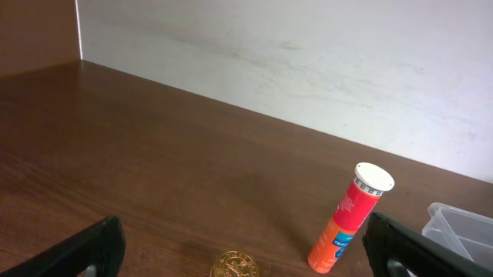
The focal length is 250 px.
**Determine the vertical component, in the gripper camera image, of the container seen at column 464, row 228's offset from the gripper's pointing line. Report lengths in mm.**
down by 138

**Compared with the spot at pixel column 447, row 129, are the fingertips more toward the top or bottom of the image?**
bottom

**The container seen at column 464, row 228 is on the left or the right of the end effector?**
right

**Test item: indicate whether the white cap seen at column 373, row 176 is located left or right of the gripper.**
right

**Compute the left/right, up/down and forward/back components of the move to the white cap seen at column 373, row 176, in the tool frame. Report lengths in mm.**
right by 109; down by 51; forward by 107

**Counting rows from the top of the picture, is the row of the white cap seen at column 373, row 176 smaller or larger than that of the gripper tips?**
smaller

